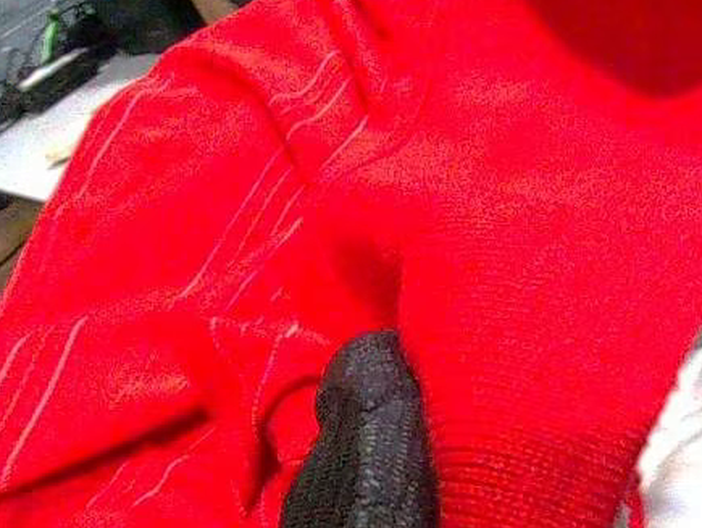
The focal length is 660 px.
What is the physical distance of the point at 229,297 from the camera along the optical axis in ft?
0.46

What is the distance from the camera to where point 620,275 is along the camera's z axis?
0.227ft

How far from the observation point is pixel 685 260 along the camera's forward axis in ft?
0.24

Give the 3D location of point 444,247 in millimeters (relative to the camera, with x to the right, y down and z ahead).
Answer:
(11, -2, 76)

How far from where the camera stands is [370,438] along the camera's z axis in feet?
0.20

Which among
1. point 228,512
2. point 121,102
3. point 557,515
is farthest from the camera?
point 121,102

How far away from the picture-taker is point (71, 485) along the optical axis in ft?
0.39

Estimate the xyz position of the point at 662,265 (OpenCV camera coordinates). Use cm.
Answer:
(3.5, 0.0, 7.1)

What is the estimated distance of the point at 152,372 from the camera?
0.416 ft

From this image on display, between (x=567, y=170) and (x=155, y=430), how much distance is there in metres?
0.08

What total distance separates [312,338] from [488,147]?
0.04 metres

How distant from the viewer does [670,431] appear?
0.17m

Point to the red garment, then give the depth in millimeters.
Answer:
(530, 294), 67 millimeters

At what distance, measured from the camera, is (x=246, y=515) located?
101mm

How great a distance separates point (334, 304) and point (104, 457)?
0.05 m

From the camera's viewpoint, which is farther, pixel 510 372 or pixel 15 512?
pixel 15 512

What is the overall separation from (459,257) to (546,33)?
0.07m

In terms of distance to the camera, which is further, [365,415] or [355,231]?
[355,231]
